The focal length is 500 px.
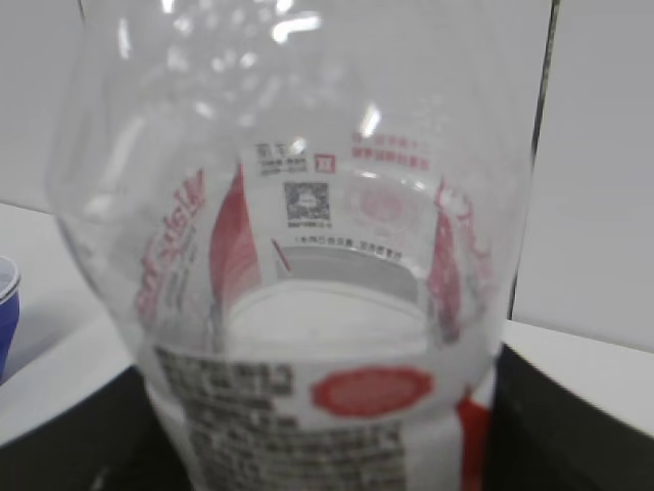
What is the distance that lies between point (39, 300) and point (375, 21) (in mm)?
358

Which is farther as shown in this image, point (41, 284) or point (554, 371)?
point (41, 284)

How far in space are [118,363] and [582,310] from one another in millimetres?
328

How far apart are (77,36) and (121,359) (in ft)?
0.919

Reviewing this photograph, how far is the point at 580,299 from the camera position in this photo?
1.143ft

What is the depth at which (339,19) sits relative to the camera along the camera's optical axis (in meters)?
0.325

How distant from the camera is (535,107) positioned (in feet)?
1.010

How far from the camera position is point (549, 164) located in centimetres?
31.8

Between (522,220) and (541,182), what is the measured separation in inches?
1.18

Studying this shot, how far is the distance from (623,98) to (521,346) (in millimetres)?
173

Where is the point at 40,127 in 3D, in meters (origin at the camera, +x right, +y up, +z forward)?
(-0.296, 0.102, 0.518)

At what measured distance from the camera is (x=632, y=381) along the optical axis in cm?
31.9

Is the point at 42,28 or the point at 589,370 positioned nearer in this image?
the point at 589,370

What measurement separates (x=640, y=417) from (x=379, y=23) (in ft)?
0.929

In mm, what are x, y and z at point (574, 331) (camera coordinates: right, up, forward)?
(175, -75, 362)

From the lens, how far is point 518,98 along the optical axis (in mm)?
310

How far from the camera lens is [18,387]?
341 mm

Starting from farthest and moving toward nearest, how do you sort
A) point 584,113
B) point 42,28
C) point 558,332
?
point 42,28, point 558,332, point 584,113

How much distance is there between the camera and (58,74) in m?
0.471

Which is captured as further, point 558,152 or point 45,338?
point 45,338

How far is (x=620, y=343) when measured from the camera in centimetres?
35.0

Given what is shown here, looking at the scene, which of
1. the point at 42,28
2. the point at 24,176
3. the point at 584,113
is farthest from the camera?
the point at 24,176

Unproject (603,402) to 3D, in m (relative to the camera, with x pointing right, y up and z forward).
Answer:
(0.165, -0.106, 0.305)
